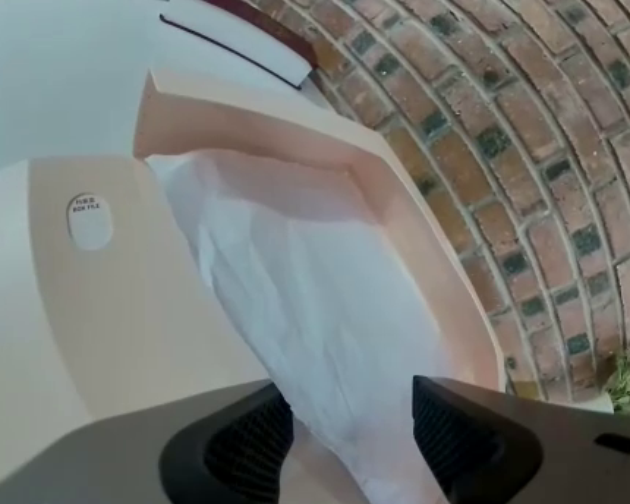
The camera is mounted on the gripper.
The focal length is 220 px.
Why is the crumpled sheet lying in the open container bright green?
It's white, not green.

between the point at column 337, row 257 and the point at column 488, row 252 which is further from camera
The point at column 488, row 252

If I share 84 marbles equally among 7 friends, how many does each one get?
Each friend gets 12 marbles.

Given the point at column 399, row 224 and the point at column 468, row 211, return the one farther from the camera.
The point at column 468, row 211

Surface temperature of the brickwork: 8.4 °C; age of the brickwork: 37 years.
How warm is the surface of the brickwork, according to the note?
The brickwork's surface temperature is 8.4 °C.

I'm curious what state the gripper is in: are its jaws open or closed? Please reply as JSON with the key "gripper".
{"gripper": "open"}

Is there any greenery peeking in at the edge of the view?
Yes, at the right edge.

